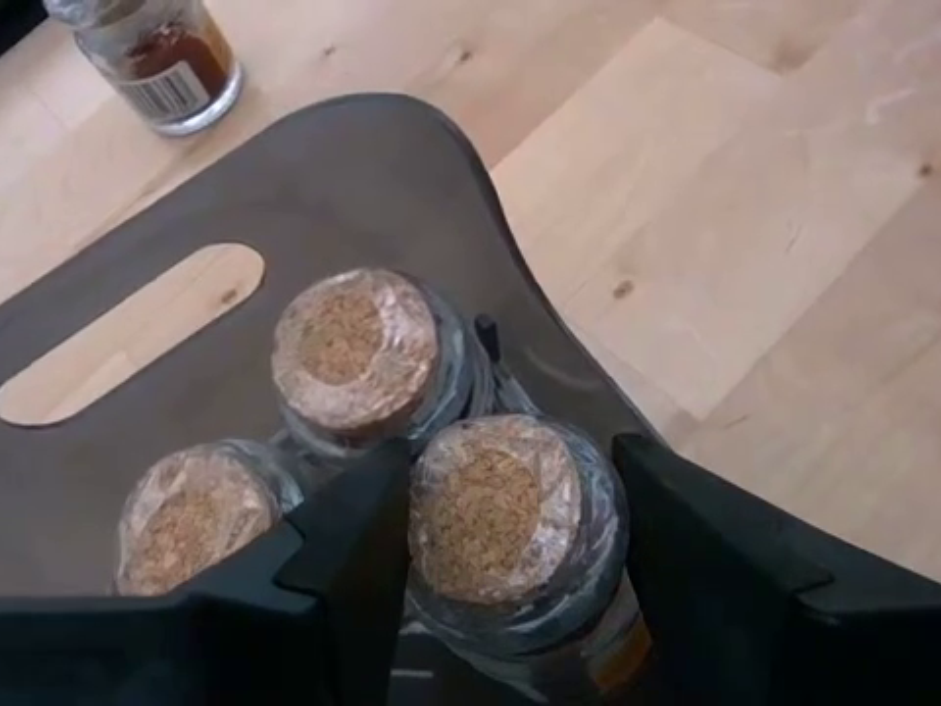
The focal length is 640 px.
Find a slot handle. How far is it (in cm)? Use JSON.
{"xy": [134, 336], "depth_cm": 19.7}
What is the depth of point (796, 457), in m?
0.150
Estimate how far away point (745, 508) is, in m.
0.075
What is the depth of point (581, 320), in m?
0.171
